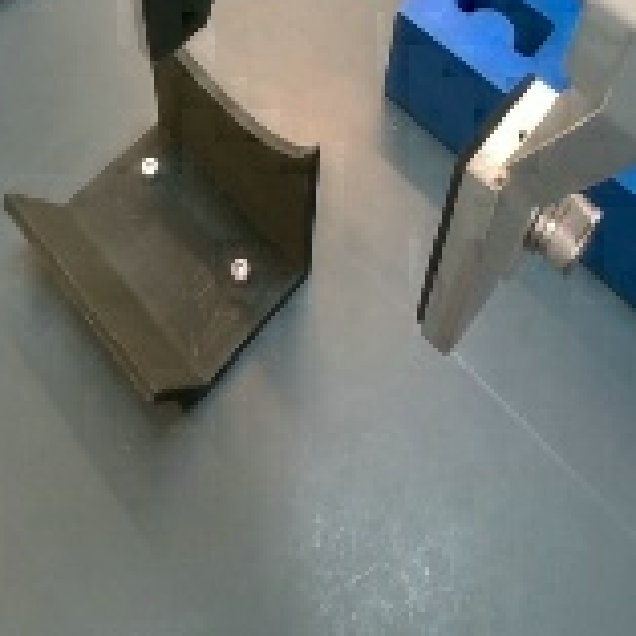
Prompt: Does this frame include the fixture?
Response: yep

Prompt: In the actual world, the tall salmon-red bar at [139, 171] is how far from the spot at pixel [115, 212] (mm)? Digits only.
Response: tall salmon-red bar not found

